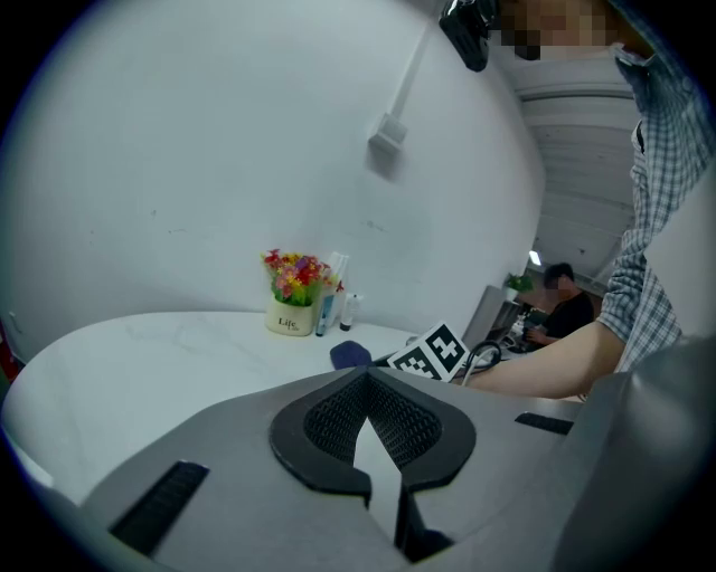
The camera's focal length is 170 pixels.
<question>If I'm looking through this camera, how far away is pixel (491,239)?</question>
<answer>Approximately 33.0 inches.</answer>
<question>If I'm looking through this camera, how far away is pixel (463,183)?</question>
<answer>Approximately 23.2 inches.</answer>
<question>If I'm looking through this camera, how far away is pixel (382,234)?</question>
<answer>Approximately 20.2 inches.</answer>
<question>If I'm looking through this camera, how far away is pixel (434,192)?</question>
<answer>Approximately 21.4 inches.</answer>
